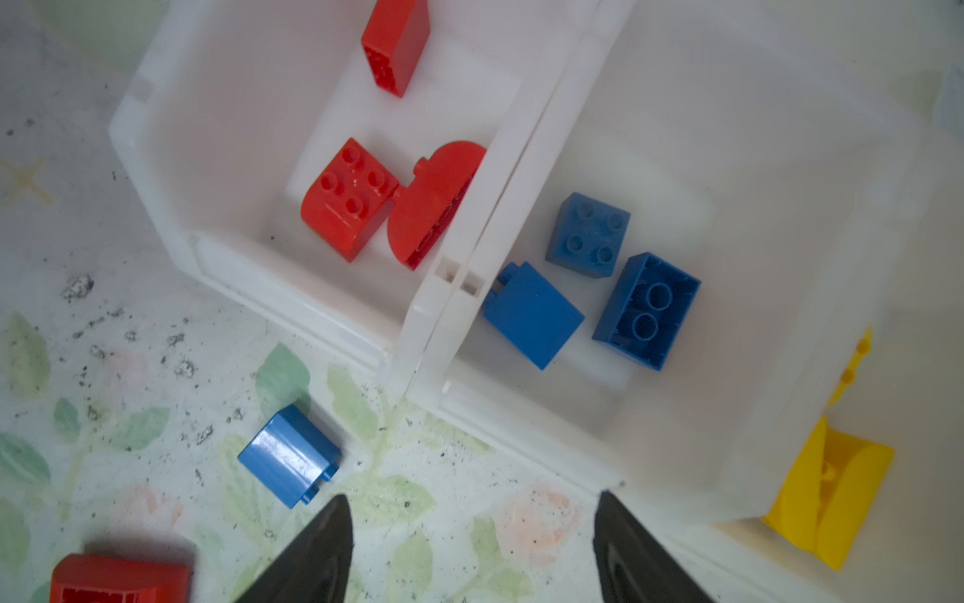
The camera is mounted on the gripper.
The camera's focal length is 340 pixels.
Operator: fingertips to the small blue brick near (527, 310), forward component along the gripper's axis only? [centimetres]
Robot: 8.1 centimetres along the approach axis.
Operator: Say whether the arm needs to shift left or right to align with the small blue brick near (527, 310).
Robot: Right, judging by the image.
